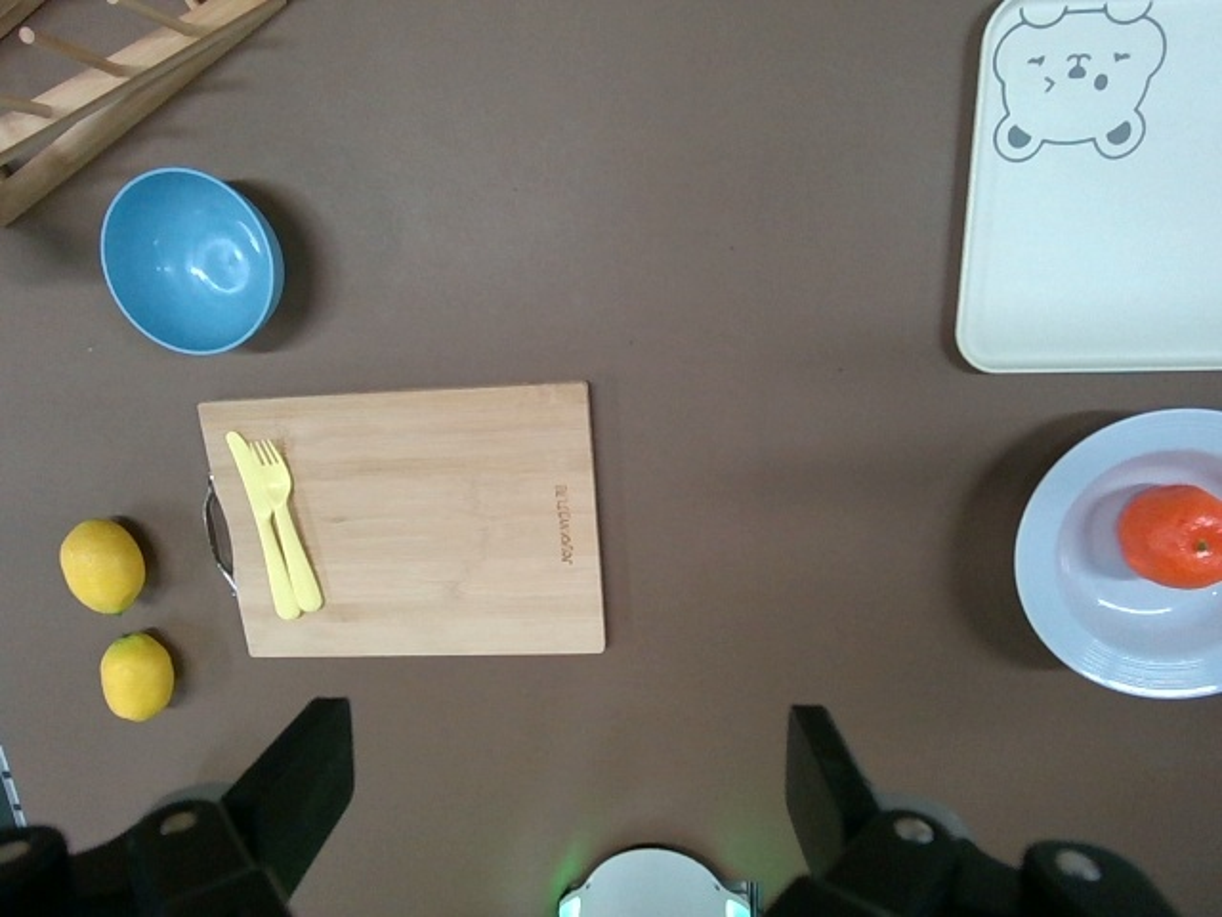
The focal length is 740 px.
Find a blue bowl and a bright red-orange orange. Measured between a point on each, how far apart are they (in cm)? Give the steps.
Blue bowl: at (193, 262), depth ≈ 58.7 cm
Bright red-orange orange: at (1169, 526), depth ≈ 55.2 cm
Difference in the image plane ≈ 78.2 cm
Depth difference = 58.7 − 55.2 = 3.5 cm
Distance = √(difference in the image plane² + depth difference²) = √(78.2² + 3.5²) = 78.3 cm
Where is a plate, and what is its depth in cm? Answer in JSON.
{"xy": [1142, 639], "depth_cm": 61.9}
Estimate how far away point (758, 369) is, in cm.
59.3
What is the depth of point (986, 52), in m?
0.522
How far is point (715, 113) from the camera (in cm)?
54.7
